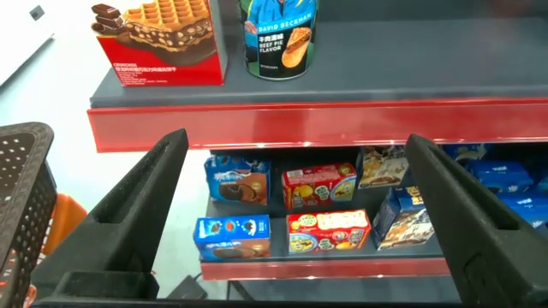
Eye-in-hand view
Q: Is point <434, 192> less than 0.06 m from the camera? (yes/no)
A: No
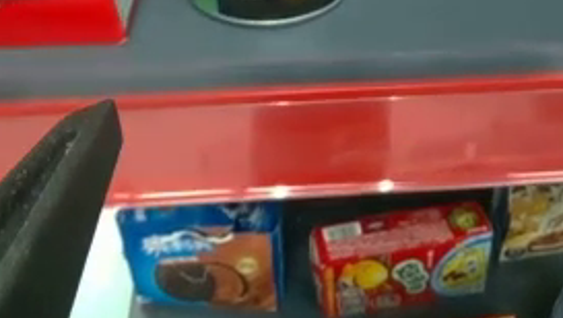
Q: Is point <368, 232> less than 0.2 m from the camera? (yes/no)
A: No
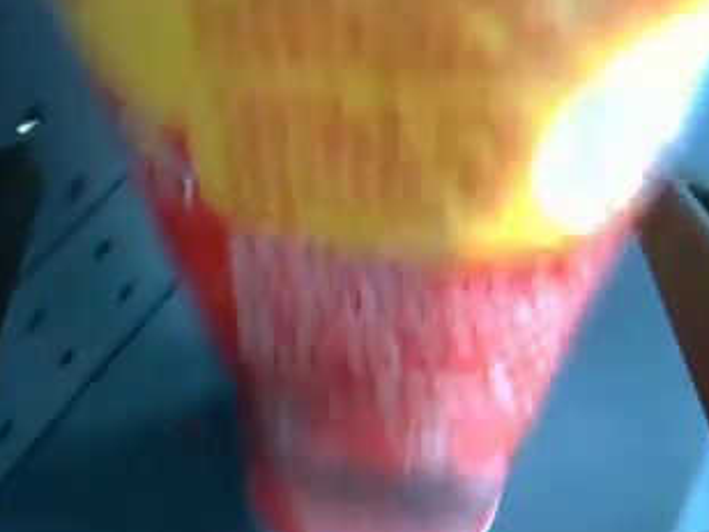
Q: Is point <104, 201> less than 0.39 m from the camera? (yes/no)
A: Yes
